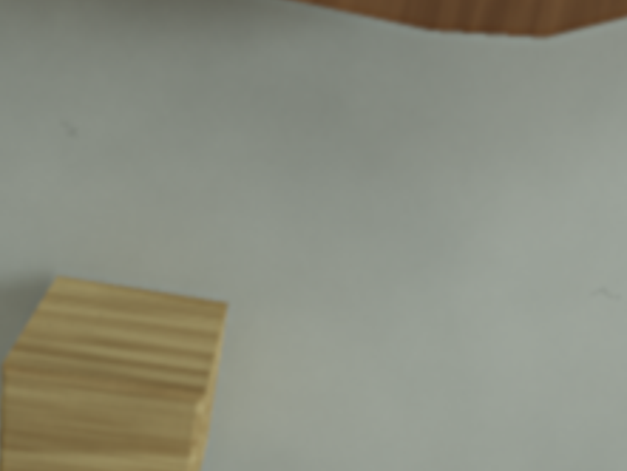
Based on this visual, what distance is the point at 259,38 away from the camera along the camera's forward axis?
0.133 m

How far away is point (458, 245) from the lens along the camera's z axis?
5.71 inches

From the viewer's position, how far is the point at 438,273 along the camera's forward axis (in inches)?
5.80

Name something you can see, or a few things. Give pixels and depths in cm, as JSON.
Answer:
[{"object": "cube", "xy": [109, 409], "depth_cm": 12.8}]

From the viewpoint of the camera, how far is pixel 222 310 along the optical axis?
14.7 centimetres

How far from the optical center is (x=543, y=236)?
0.144 meters

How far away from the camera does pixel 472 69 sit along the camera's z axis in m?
0.133

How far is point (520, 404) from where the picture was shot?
15.7 centimetres

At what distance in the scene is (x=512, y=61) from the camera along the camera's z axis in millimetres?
132
